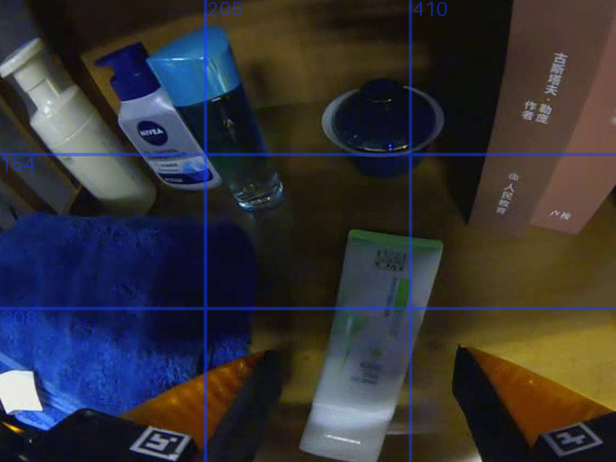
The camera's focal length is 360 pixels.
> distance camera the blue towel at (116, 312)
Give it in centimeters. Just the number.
14.7
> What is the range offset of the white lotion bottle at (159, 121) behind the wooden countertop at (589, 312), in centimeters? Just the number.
5.4
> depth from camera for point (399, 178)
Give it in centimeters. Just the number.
23.4
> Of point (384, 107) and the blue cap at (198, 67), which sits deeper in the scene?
point (384, 107)
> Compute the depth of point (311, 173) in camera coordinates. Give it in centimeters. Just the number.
25.5
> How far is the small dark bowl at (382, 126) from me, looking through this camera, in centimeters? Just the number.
19.3
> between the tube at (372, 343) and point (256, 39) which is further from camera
point (256, 39)
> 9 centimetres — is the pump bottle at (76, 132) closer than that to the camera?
no
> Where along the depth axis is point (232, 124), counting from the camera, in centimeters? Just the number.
17.7
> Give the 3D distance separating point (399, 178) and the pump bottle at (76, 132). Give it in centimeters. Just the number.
22.5
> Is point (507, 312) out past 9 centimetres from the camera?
yes
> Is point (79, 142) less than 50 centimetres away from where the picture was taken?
yes
